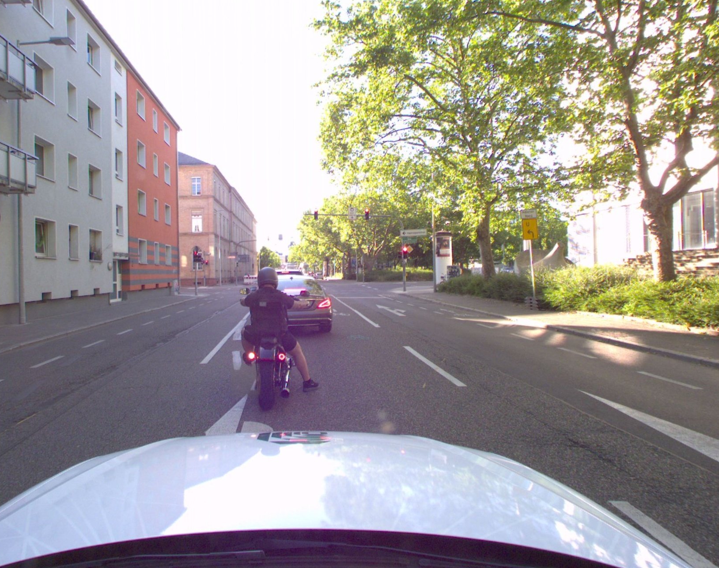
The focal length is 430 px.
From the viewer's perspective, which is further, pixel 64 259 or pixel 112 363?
pixel 64 259

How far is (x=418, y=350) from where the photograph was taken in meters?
8.49

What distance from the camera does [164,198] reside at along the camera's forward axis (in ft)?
87.4

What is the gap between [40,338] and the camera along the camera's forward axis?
9.58 meters

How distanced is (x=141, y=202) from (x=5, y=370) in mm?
18759

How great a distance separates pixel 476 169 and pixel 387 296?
30.0ft

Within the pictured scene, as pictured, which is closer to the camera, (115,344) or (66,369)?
(66,369)

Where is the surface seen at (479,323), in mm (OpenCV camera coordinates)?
(3209, 1088, 12823)

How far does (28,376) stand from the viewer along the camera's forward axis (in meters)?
6.04

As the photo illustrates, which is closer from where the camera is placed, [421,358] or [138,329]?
[421,358]

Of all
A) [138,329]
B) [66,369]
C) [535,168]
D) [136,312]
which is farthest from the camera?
[535,168]

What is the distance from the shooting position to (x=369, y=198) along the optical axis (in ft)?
163

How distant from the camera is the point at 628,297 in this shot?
41.9 feet

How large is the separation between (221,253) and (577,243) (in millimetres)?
34055

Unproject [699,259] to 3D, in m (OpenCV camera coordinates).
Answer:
(13.58, -1.04, 20.27)

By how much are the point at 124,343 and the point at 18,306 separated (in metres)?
6.01

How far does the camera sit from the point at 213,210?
4614 centimetres

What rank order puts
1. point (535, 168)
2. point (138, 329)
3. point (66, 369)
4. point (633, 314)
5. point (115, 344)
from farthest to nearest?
point (535, 168)
point (633, 314)
point (138, 329)
point (115, 344)
point (66, 369)

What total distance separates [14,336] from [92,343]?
2518 millimetres

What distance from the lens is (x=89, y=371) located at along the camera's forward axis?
6.49 metres

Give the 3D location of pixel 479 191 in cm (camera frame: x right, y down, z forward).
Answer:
(498, -398, 1962)

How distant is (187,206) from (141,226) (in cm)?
2534

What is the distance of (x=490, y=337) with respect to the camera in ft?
33.8
